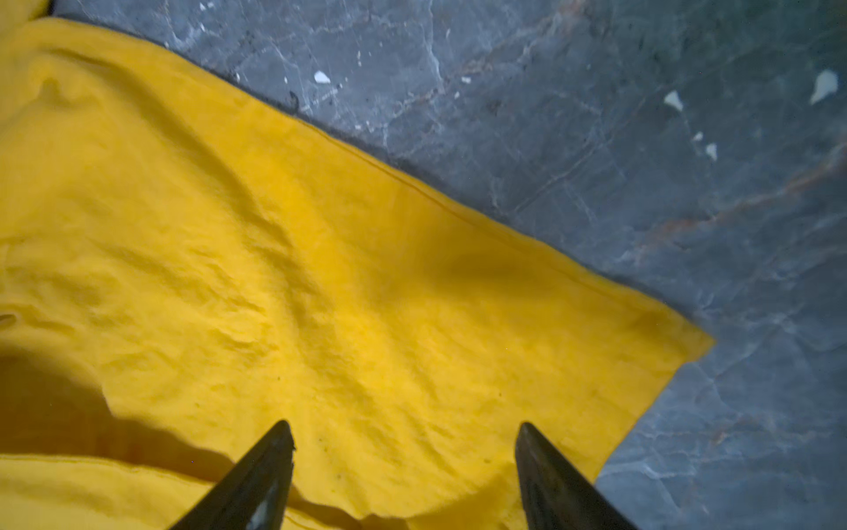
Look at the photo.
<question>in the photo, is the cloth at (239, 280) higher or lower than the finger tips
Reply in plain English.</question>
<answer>In the photo, the cloth at (239, 280) appears higher than the finger tips.</answer>
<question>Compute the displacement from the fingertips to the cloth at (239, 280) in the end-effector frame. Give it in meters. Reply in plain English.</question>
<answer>0.102 m to the left, 0.003 m up and 0.088 m forward, gripper frame.</answer>
